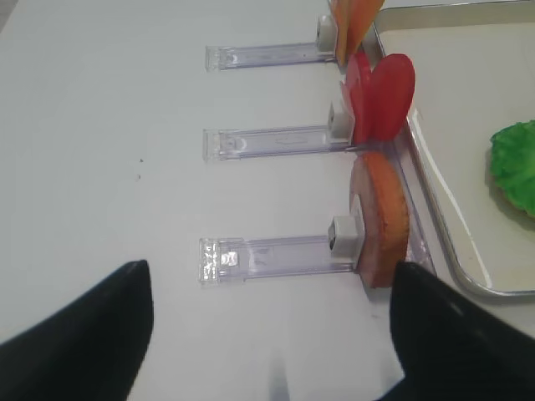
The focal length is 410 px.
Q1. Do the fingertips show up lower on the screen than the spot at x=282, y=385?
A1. no

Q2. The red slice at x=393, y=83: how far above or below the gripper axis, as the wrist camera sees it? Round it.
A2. 2 centimetres up

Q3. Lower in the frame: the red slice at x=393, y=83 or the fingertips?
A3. the fingertips

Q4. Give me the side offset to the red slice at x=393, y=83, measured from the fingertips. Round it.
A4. 11 centimetres right

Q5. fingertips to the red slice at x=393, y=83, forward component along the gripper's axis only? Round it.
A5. 25 centimetres

